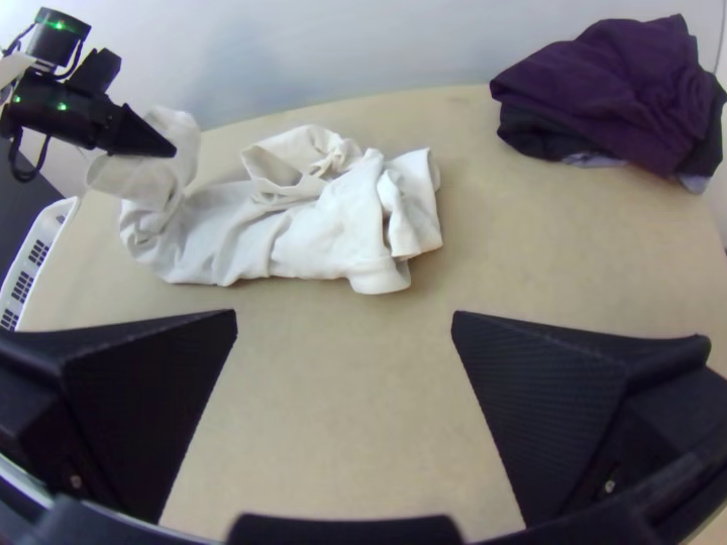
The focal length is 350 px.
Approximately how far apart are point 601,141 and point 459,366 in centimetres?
26.9

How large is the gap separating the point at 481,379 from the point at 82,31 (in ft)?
1.463

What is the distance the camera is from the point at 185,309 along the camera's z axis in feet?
1.255

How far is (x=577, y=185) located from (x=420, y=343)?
23.9 cm

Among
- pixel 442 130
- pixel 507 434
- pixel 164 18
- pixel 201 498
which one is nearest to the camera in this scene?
pixel 507 434

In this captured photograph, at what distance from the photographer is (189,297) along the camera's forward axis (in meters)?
0.391

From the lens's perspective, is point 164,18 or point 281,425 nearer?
point 281,425

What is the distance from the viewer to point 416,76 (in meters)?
0.567

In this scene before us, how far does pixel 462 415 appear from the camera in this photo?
252 mm

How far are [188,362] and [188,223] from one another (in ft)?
1.281

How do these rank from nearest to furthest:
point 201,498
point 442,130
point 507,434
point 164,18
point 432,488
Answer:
point 507,434
point 432,488
point 201,498
point 442,130
point 164,18

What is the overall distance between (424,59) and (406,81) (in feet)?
0.200

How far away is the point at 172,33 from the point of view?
516 millimetres

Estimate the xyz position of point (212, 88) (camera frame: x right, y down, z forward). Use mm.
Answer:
(-339, -408, 645)

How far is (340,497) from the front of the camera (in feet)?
0.794

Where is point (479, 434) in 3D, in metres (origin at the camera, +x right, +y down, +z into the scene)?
(0.090, 0.129, 0.241)

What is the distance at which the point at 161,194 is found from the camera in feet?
1.097

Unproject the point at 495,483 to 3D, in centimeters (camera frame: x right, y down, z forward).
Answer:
(10.1, 16.5, 21.6)

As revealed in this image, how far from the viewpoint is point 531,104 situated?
32.0 centimetres

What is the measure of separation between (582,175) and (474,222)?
0.145m

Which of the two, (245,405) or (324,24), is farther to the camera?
(324,24)

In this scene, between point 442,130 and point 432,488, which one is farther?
point 442,130

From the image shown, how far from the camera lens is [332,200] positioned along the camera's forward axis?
0.305 metres
